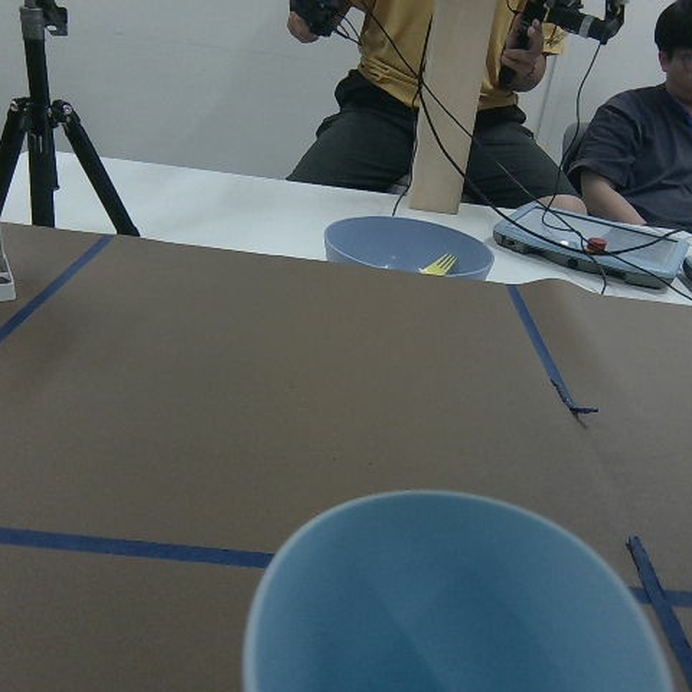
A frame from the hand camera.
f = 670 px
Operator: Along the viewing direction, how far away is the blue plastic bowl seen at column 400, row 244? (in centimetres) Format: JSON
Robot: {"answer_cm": 84.3}
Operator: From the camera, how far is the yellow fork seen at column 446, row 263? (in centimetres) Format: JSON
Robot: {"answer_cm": 83.0}
